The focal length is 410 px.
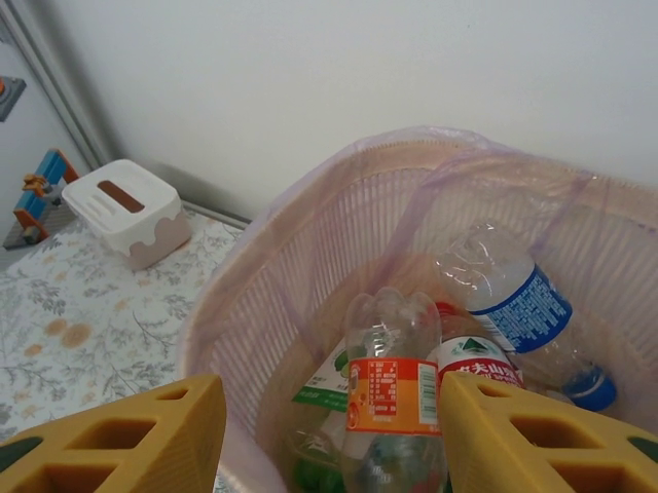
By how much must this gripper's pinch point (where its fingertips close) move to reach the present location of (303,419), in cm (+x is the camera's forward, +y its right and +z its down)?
(19.5, -1.9, 9.0)

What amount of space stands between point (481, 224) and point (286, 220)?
0.15 metres

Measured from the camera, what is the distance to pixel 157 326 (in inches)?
22.14

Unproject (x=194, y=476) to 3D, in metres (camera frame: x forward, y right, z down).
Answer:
(0.076, -0.025, 0.043)

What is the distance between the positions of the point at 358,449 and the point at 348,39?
1.277ft

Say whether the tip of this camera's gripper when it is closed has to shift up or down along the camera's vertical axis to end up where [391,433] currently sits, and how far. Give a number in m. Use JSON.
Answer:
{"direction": "down", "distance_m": 0.072}

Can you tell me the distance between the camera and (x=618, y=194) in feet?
0.79

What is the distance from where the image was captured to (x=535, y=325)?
26.7cm

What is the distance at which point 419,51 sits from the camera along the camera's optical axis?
1.302 feet

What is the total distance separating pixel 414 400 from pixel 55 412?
0.47 metres

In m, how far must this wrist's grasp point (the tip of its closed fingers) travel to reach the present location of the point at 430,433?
0.16

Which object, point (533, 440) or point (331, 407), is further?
point (331, 407)

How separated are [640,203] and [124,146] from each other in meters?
0.89

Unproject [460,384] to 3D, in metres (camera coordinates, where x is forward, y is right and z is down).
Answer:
(0.082, 0.027, 0.028)

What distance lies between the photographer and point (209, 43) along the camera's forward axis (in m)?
0.54

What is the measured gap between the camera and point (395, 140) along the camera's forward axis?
0.28 m

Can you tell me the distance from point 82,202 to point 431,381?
618mm

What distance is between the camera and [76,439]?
6.4cm

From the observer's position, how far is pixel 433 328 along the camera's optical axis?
0.912ft

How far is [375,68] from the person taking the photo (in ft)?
1.42

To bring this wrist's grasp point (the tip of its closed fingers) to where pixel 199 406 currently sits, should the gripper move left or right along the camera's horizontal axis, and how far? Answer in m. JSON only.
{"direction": "left", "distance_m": 0.026}

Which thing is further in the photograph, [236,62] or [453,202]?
[236,62]

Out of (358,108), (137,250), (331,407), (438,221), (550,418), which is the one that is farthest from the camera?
(137,250)

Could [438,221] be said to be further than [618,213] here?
Yes

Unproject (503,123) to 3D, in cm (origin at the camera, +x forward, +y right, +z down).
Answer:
(40.0, 17.2, -12.1)

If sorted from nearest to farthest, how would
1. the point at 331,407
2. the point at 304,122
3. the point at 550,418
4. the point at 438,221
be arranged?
the point at 550,418 → the point at 331,407 → the point at 438,221 → the point at 304,122

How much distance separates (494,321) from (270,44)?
0.40m
